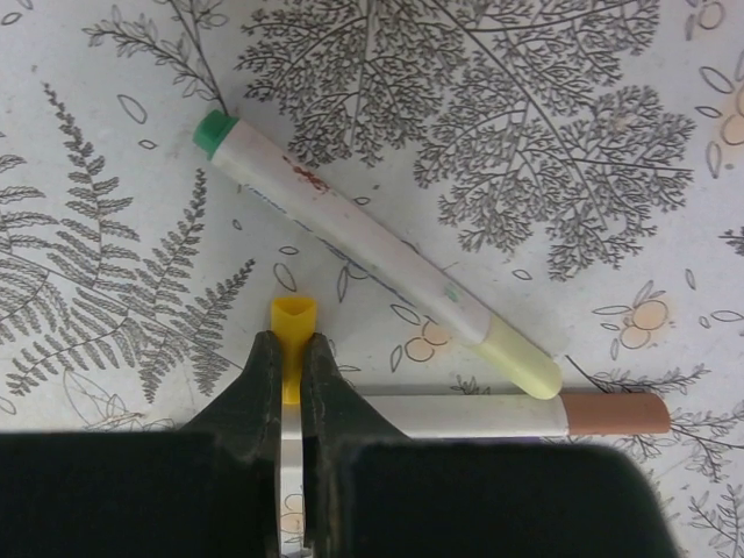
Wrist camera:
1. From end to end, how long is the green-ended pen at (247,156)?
approximately 12.3 centimetres
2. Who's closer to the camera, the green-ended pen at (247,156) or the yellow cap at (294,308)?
the green-ended pen
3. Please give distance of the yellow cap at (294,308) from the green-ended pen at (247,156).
approximately 4.6 centimetres
